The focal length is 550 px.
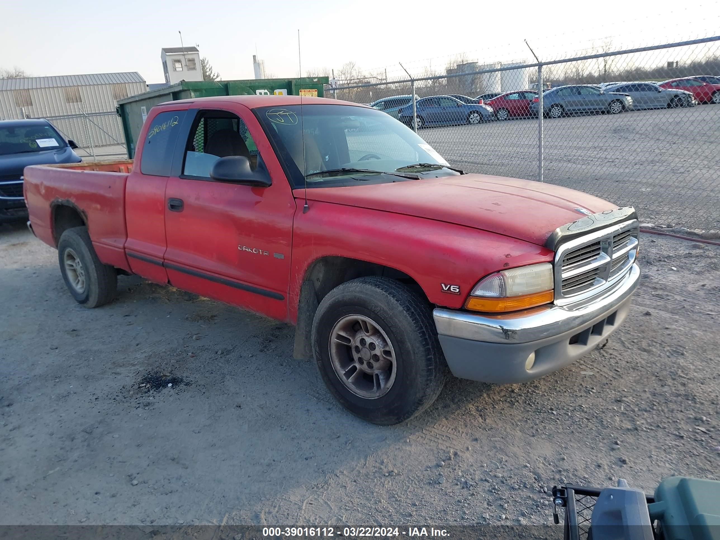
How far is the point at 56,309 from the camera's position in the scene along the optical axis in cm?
551

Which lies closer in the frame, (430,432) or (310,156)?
(430,432)

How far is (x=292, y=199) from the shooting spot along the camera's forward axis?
3.45 meters

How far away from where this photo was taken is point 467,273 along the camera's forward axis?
105 inches

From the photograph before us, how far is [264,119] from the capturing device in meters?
3.77

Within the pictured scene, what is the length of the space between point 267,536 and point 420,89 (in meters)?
11.0

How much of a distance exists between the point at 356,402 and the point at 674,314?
2896 mm

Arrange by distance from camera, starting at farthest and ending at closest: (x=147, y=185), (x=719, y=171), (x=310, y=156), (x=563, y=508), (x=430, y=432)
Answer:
(x=719, y=171)
(x=147, y=185)
(x=310, y=156)
(x=430, y=432)
(x=563, y=508)

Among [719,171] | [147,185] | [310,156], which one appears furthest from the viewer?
[719,171]

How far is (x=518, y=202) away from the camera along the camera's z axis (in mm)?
3209

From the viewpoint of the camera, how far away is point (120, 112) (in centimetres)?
1304

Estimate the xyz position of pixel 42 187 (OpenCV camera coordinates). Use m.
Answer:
(-3.28, -0.85, 5.68)

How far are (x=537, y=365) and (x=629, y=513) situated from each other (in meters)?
1.43

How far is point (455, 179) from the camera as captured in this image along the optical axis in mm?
3840

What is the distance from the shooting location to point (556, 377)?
11.9ft

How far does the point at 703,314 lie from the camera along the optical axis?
441cm

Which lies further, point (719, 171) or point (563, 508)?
point (719, 171)

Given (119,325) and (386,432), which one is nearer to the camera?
(386,432)

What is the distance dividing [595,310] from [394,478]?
140 cm

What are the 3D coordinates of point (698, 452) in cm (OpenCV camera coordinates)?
(173, 93, 280)

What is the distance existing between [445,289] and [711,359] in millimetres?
2245

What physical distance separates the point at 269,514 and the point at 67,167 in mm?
5142

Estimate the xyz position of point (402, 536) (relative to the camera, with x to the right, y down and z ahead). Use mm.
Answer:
(186, 1164, 2395)
